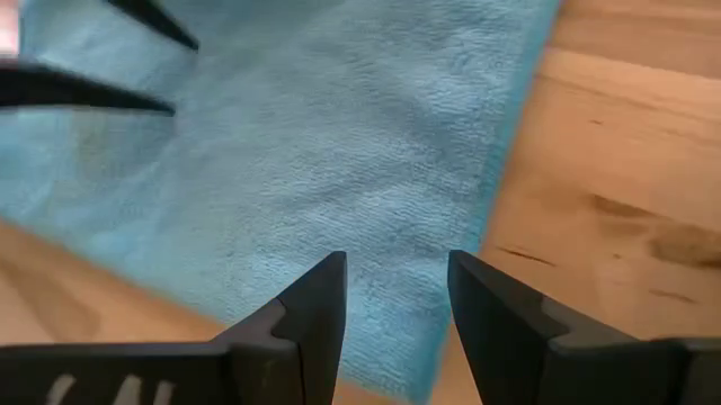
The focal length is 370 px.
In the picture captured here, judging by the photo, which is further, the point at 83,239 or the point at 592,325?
the point at 83,239

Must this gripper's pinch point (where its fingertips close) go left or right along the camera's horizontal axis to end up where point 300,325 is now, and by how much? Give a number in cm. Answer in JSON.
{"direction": "left", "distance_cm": 2.2}

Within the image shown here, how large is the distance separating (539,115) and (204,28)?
16.1 centimetres

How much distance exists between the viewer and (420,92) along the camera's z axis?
0.138m

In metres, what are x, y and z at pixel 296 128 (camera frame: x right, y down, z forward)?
(-0.029, -0.032, 0.155)

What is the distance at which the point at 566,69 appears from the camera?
12.3cm

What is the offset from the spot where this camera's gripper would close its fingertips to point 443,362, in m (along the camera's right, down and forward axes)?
(0.016, 0.037, 0.016)

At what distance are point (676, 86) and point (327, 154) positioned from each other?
0.119m

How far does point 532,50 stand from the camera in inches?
4.97

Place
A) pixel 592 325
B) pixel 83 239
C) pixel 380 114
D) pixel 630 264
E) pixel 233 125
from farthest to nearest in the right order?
pixel 83 239 > pixel 233 125 > pixel 380 114 > pixel 630 264 > pixel 592 325

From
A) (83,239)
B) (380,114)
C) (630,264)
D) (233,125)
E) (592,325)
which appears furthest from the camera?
(83,239)

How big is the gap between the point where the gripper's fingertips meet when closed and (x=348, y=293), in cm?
3.7

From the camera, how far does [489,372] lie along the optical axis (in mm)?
79

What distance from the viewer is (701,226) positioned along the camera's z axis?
0.105 m

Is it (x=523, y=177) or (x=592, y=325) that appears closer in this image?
(x=592, y=325)

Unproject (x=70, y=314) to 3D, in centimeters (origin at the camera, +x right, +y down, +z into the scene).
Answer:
(-15.8, 6.0, 19.4)

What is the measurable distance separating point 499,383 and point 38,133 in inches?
11.02

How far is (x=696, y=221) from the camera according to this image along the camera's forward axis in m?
0.106

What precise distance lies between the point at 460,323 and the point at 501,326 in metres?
0.023

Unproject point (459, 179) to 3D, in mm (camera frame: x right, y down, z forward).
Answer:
(33, -9, 130)

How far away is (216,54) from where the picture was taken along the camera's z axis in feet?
0.577

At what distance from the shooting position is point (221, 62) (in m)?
0.174

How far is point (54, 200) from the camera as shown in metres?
0.207

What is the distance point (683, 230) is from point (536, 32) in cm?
7.8

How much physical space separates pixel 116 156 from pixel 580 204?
0.218 m

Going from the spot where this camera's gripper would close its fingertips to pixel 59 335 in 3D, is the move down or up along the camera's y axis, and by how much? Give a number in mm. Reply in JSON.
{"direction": "down", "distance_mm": 53}

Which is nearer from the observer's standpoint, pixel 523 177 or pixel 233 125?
pixel 523 177
